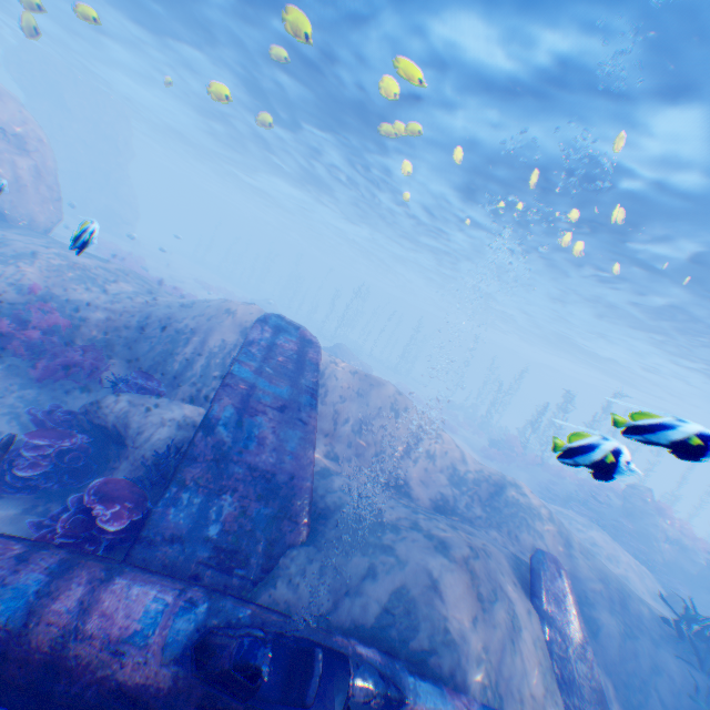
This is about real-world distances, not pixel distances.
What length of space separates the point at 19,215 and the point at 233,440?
1536 centimetres

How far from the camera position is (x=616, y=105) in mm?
9211

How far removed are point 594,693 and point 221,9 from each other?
72.7 feet

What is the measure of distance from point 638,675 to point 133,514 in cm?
1034

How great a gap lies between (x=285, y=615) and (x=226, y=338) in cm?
778

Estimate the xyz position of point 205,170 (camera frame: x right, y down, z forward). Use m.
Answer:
(-21.78, -26.96, 51.81)

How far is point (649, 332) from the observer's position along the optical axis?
24094mm

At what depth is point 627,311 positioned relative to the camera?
2244cm

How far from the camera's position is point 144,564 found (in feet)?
17.0

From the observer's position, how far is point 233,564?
5648mm

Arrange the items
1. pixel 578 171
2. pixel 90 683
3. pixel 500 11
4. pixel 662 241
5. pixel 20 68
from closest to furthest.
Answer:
1. pixel 90 683
2. pixel 500 11
3. pixel 578 171
4. pixel 662 241
5. pixel 20 68

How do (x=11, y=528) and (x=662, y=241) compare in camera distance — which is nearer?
(x=11, y=528)

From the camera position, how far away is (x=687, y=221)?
1199 centimetres

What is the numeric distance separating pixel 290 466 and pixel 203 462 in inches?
62.7

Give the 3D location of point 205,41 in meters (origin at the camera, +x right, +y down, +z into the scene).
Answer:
(-6.94, -14.57, 16.50)

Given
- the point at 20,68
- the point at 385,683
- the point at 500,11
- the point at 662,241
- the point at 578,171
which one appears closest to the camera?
the point at 385,683

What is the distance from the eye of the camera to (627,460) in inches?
122

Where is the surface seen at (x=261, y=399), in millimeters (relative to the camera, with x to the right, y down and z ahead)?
(-1987, 952, 7523)

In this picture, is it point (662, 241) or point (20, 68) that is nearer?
point (662, 241)

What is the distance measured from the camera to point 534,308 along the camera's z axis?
111 ft

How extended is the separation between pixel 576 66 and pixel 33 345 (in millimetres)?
15195

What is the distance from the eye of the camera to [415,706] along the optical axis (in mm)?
4406
